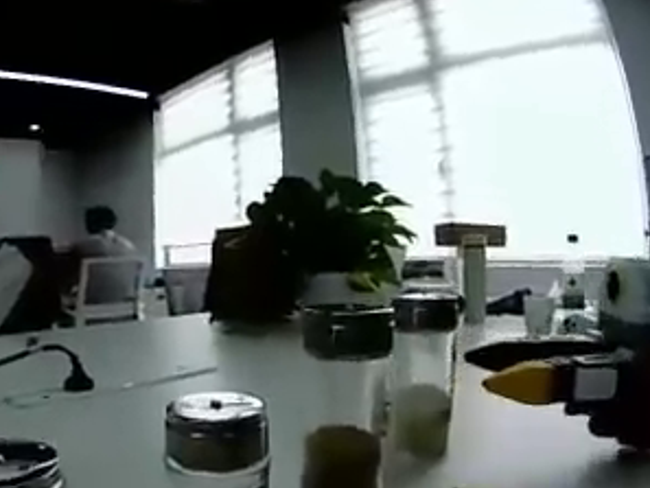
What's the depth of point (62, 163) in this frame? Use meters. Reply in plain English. The camera is 4.76m from point (62, 163).
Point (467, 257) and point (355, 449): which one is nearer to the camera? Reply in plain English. That would be point (355, 449).
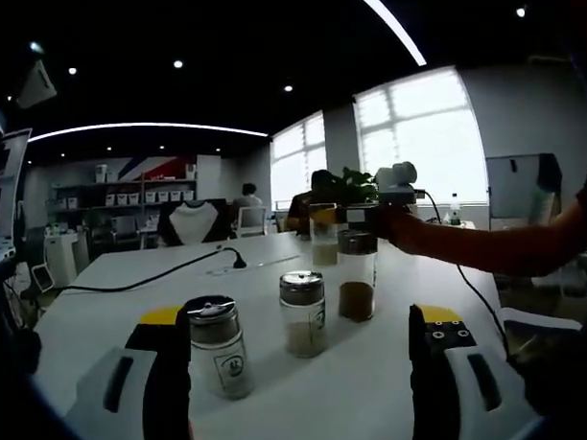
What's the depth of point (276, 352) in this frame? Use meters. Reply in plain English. The camera is 0.19m from point (276, 352).
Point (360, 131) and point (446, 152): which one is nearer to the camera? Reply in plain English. That would be point (446, 152).
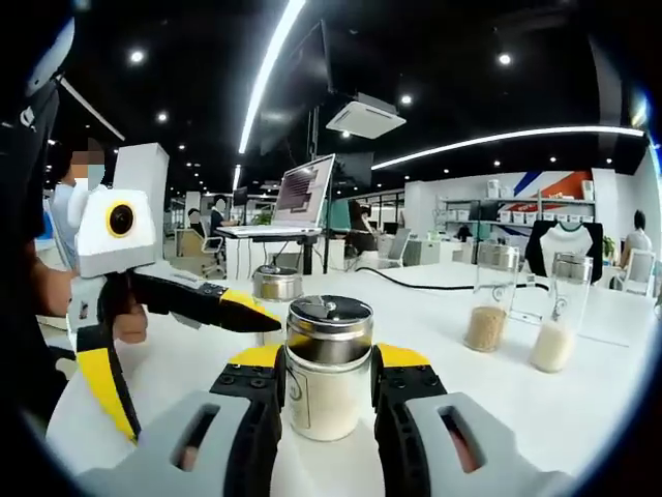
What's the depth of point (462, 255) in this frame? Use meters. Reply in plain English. The camera is 3.35m from point (462, 255).
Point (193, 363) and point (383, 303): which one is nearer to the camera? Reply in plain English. That would be point (193, 363).
